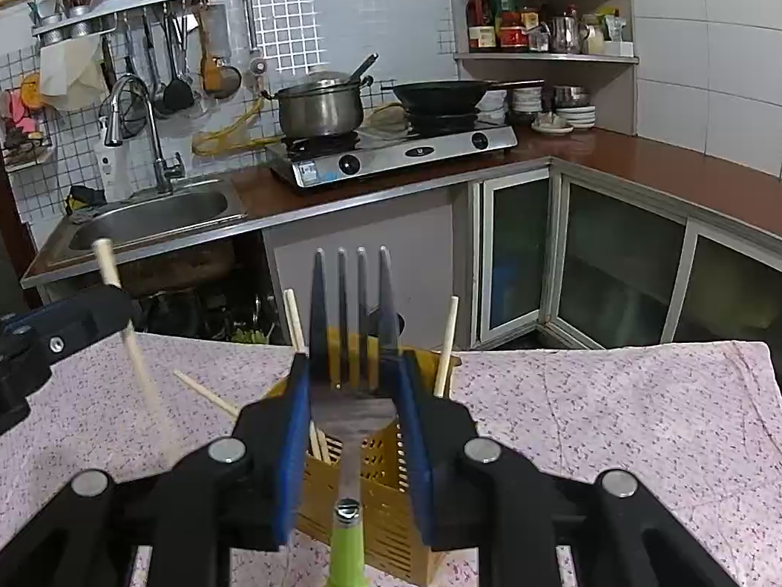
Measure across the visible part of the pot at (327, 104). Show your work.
Physical size ≈ 18.2 cm
Edges: (318, 73), (339, 134)
Apparent size = √((339 - 318)² + (134 - 73)²) = 65 px
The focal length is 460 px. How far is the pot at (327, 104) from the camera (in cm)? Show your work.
Distance from the camera = focal length × physical size / apparent size = 460 × 18.2 / 65 = 128.8 cm
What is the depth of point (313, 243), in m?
1.192
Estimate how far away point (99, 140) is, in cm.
135.6
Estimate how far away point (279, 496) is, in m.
0.072
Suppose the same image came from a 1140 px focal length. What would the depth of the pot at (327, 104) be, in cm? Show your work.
Distance from the camera = focal length × physical size / apparent size = 1140 × 18.2 / 65 = 319.2 cm
